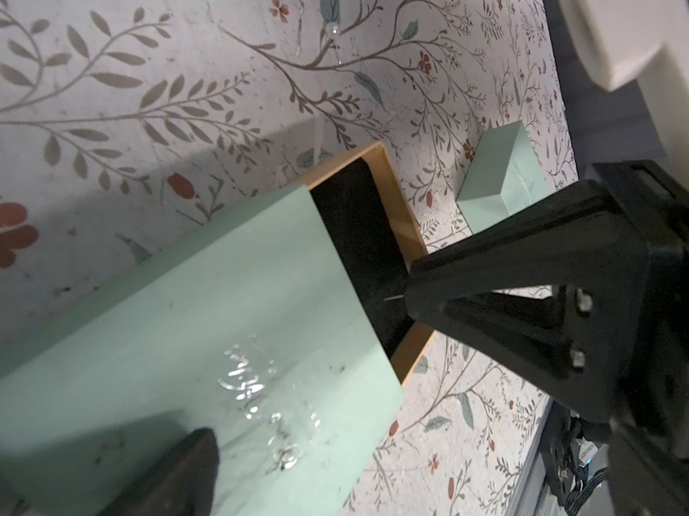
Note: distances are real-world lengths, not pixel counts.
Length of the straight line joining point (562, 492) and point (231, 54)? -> 42.7 cm
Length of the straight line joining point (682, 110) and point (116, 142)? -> 16.2 cm
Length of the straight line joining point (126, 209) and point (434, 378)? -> 18.6 cm
